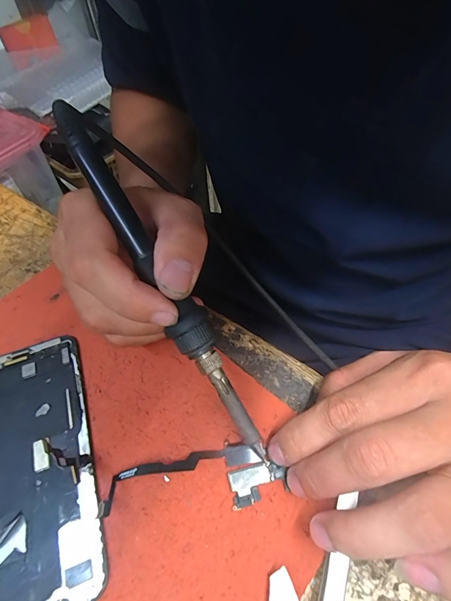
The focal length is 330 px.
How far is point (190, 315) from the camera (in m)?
0.158
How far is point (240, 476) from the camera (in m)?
0.166
